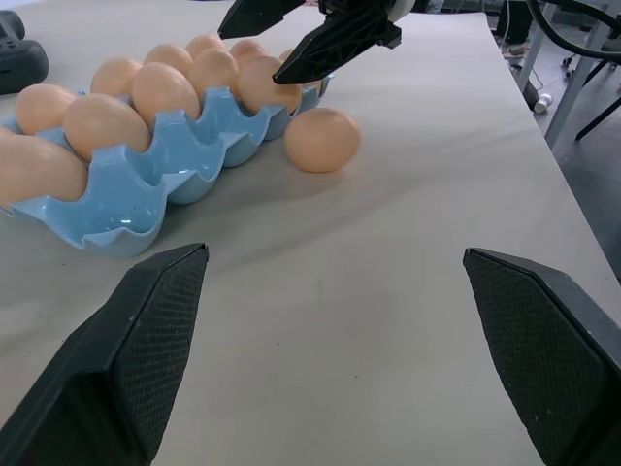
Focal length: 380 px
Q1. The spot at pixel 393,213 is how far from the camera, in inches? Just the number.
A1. 9.4

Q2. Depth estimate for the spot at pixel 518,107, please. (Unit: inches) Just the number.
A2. 14.2

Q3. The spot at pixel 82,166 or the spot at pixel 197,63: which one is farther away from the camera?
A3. spot at pixel 197,63

